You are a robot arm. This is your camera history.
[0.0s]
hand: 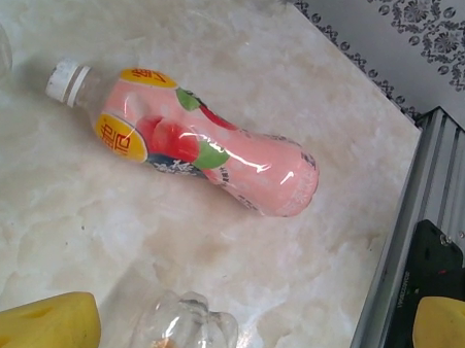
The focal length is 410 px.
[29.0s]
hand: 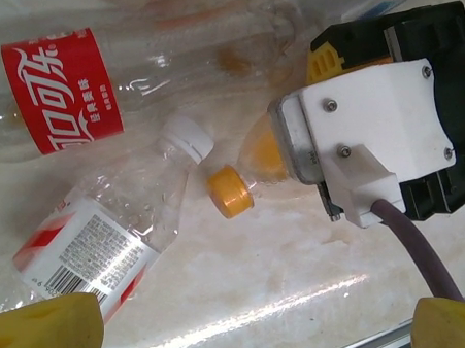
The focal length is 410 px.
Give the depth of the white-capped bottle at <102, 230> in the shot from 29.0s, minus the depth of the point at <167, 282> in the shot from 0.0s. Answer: -8.7 cm
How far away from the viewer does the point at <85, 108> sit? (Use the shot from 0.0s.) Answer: 28.9 cm
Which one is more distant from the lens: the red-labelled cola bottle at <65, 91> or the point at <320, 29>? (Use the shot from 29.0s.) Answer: the point at <320, 29>
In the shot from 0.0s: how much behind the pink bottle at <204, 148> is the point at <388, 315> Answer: 9.2 cm
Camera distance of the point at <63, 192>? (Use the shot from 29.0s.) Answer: 26.2 cm
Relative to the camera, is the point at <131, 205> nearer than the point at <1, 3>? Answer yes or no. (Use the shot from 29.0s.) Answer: yes
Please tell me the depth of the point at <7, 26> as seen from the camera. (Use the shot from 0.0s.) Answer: 31.5 cm
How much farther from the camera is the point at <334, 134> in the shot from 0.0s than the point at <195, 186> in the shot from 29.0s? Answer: 16.2 cm
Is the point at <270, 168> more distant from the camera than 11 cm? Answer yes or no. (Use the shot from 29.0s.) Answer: yes
